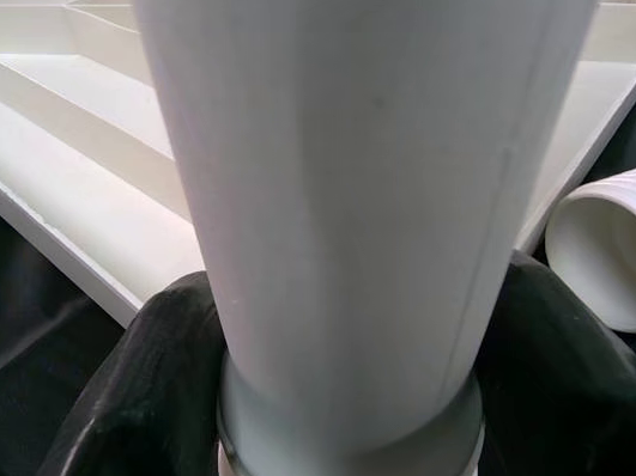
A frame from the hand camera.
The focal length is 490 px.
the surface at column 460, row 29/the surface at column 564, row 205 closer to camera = surface at column 460, row 29
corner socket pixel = not in view
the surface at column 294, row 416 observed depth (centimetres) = 6.2
